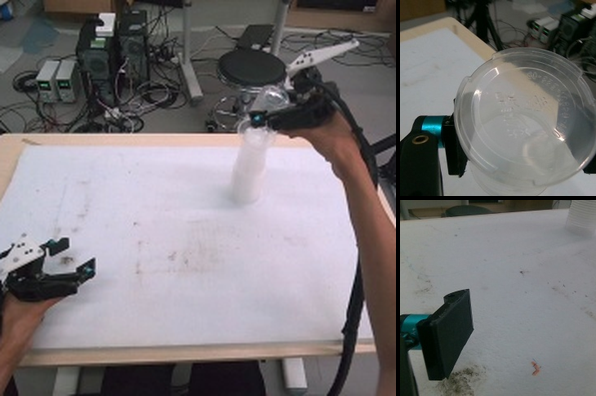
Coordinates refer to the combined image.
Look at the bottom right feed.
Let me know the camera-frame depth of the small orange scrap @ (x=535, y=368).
13.5 centimeters
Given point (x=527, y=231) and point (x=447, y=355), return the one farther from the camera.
point (x=527, y=231)
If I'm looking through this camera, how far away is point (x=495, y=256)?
27.4 centimeters
